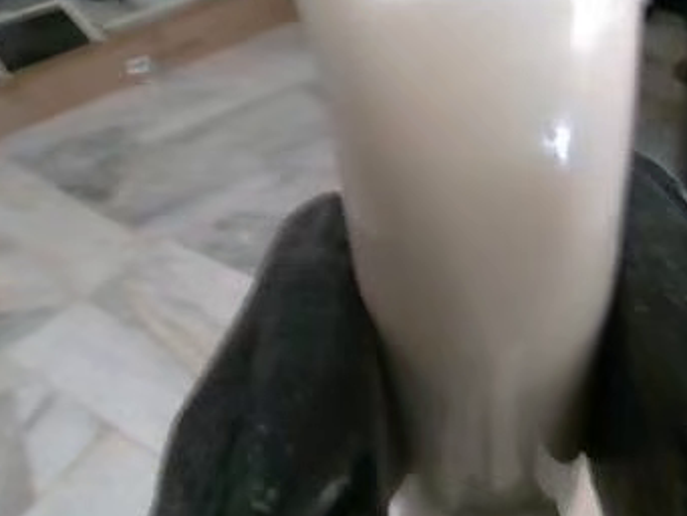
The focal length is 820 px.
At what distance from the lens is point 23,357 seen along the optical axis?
1147 millimetres

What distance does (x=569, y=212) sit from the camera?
57 mm

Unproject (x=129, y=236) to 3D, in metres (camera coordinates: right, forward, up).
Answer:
(-0.343, 1.334, 0.035)

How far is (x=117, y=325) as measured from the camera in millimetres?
1181

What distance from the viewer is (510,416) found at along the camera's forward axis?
0.067 m

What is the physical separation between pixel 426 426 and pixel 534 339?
0.044 ft

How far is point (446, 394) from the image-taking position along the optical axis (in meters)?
0.067

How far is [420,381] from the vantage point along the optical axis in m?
0.067

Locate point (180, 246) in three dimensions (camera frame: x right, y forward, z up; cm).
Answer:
(-25.6, 130.3, 1.9)

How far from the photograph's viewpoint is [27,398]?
1091 millimetres

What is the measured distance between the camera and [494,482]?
2.84 inches

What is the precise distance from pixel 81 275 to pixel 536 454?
127.0 centimetres
